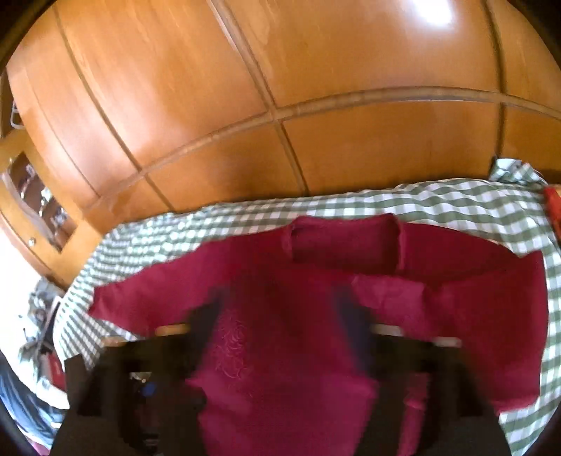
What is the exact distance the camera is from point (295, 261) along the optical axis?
0.26 meters

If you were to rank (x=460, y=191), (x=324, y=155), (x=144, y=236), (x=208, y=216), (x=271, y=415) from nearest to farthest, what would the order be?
1. (x=271, y=415)
2. (x=460, y=191)
3. (x=324, y=155)
4. (x=208, y=216)
5. (x=144, y=236)

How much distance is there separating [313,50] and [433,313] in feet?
1.13

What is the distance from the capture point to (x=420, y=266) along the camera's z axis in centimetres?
19.0

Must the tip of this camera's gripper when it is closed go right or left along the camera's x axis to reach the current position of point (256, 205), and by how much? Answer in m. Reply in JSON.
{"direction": "left", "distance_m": 0.048}

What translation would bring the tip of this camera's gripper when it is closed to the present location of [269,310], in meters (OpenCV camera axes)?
(-0.014, 0.043, 0.090)

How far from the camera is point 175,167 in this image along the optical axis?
0.45 meters

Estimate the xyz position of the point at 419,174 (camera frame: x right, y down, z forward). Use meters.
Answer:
(0.247, -0.106, 0.322)

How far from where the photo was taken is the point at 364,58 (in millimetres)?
209

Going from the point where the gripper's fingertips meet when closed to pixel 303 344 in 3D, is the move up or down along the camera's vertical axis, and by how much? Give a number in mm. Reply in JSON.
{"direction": "down", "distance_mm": 70}

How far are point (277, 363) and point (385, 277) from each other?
0.439 ft

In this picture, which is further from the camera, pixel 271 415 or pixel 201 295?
pixel 201 295

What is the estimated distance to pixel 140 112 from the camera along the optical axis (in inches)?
13.42

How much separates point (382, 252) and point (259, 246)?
0.521ft

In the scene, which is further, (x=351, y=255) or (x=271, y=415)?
(x=351, y=255)

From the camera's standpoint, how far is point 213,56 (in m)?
0.25

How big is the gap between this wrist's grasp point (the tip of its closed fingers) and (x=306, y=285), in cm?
9.2

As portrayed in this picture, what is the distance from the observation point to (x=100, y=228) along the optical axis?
0.86 m

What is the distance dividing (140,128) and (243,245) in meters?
0.38

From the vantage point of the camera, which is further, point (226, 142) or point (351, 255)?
point (226, 142)

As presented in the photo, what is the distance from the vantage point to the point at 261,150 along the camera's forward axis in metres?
0.38

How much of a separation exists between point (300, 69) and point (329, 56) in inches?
1.87

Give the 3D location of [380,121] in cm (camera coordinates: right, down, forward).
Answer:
(15.2, -17.3, 27.8)

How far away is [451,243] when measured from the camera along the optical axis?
0.622 ft

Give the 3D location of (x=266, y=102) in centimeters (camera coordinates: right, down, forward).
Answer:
(-2.4, -21.1, 30.3)

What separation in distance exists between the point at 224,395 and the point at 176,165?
46.5cm

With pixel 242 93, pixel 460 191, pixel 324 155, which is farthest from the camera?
pixel 324 155
